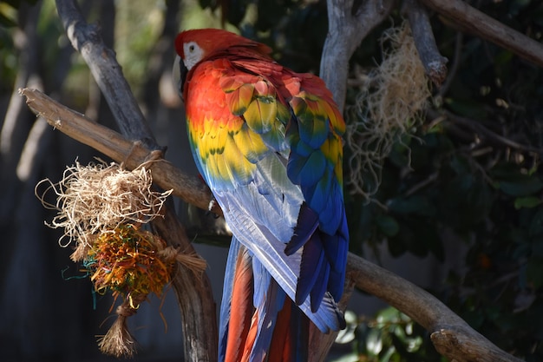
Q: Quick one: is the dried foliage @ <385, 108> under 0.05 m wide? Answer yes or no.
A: no
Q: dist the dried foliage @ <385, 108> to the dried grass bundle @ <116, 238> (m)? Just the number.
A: 0.55
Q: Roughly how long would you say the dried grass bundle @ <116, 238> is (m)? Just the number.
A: 0.26
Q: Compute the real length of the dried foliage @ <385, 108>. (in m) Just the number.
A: 0.29
